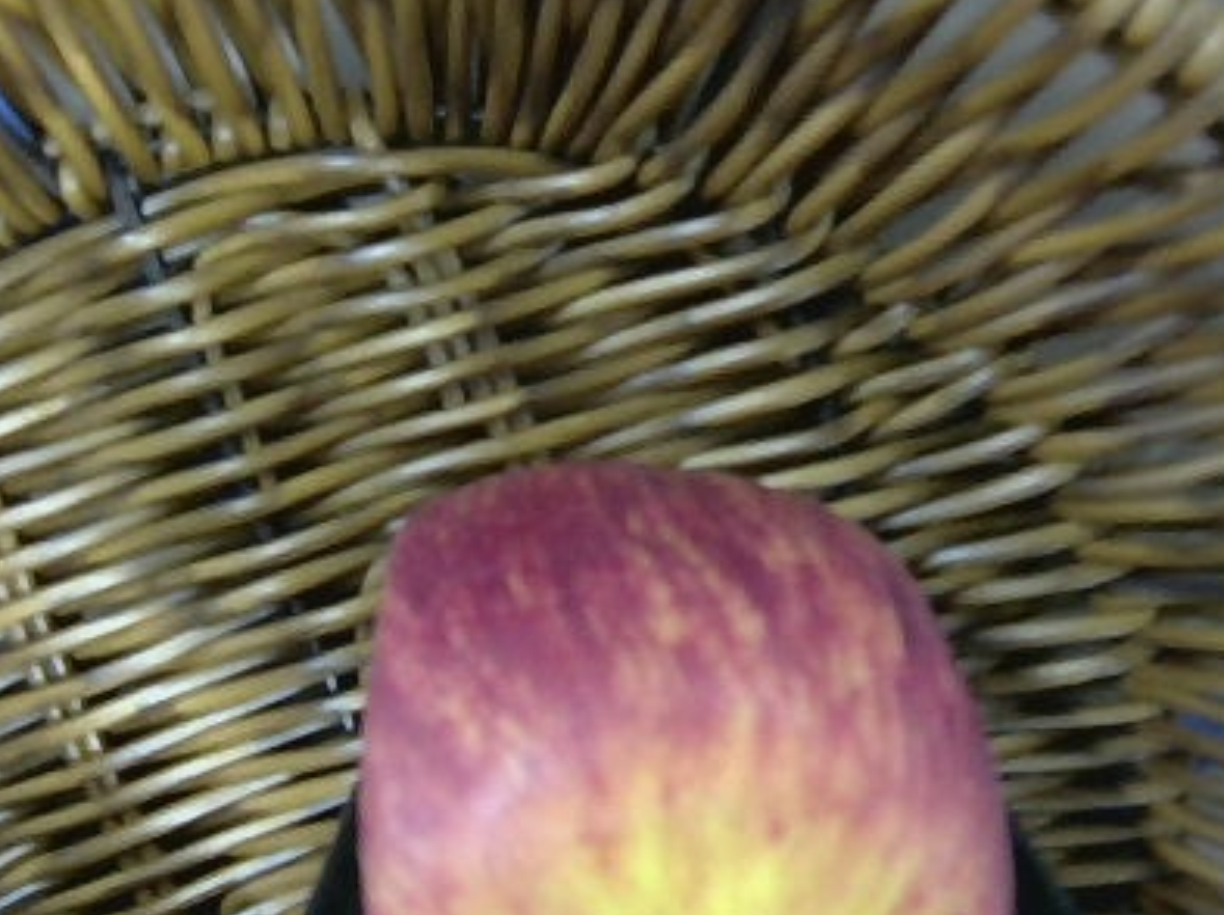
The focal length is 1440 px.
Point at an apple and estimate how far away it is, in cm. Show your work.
Position in the image: (689, 838)
Edges: (359, 798), (998, 798)
Size in pixels = 998 − 359 = 639 px
Actual size ≈ 5.3 cm
Distance = focal length × actual size / size in pixels = 1440 × 5.3 / 639 = 11.9 cm
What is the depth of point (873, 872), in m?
0.11
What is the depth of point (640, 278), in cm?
16.4
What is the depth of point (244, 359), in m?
0.16
